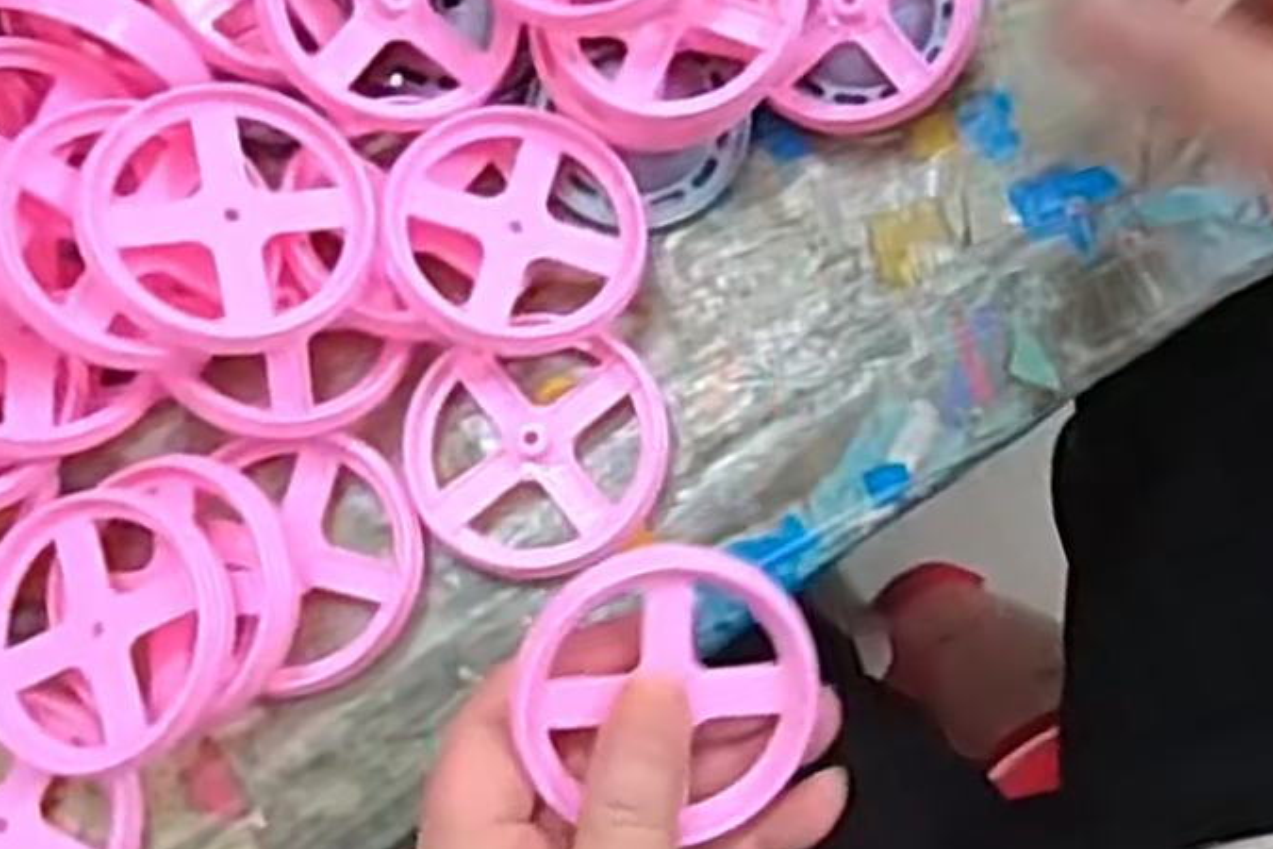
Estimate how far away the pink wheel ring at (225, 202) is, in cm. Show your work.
Endpoints: (76, 219), (377, 219)
Real span ≈ 7.1 cm
Apparent span = 377 − 76 = 301 px
Focal length ≈ 1470 px
Distance from the camera = focal length × real span / apparent span = 1470 × 7.1 / 301 = 34.7 cm
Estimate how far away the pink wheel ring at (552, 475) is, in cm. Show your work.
Endpoints: (400, 460), (671, 460)
Real span ≈ 6.8 cm
Apparent span = 671 − 400 = 271 px
Distance from the camera = focal length × real span / apparent span = 1470 × 6.8 / 271 = 36.9 cm
